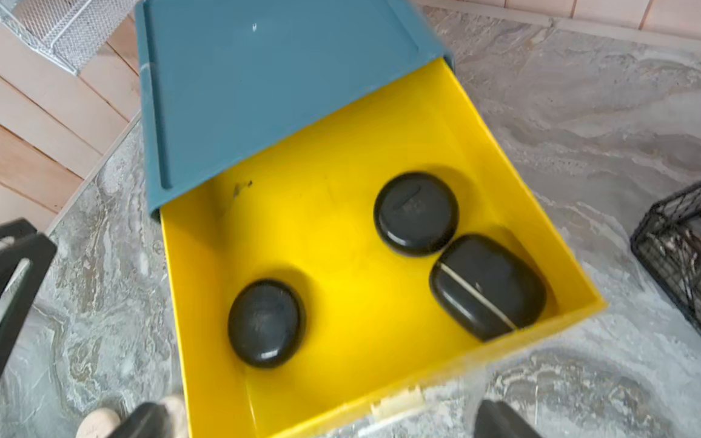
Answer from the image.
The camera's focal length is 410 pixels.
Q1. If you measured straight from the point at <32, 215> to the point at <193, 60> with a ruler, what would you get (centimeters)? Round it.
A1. Around 50cm.

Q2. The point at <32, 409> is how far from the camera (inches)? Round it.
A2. Around 18in.

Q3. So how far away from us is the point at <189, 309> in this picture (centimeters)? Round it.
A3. Around 22cm.

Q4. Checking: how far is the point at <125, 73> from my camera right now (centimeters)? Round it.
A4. Around 63cm.

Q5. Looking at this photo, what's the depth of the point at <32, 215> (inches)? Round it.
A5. Around 23in.

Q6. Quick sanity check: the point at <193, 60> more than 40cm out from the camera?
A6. No.

